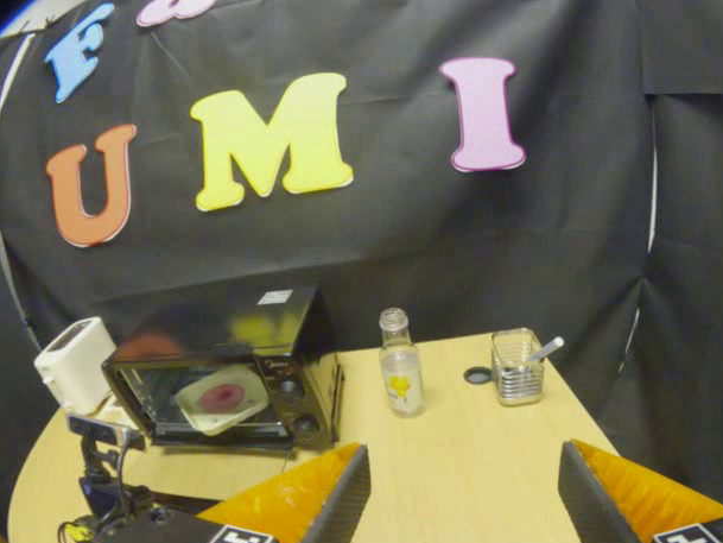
What is the distance between the camera and pixel (695,275)?
618 millimetres
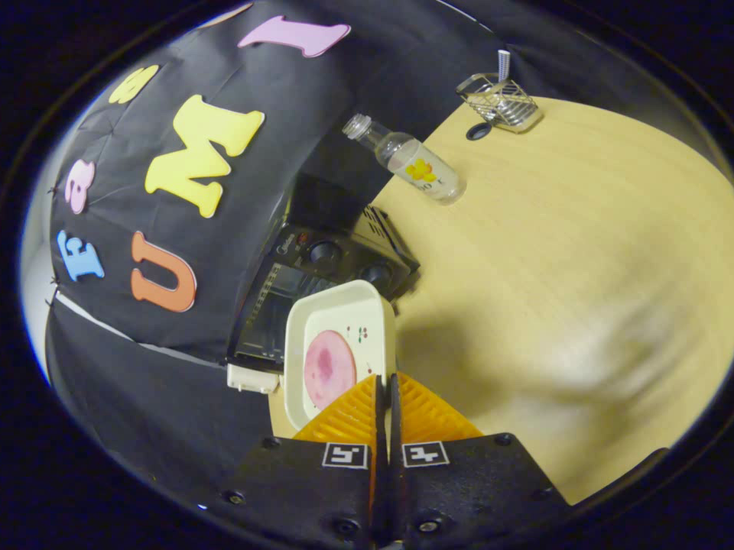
What is the distance between the camera and pixel (378,111)?
476 millimetres
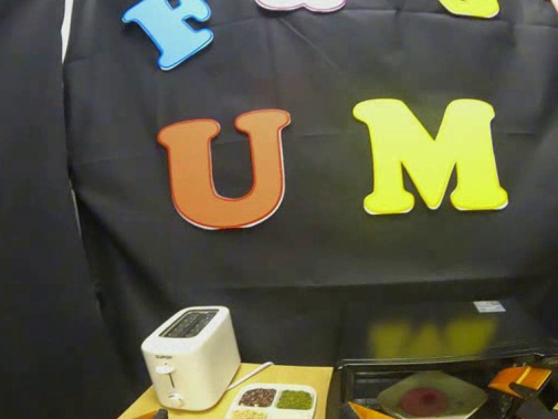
What is the distance between the camera and pixel (502,400)?
367 millimetres
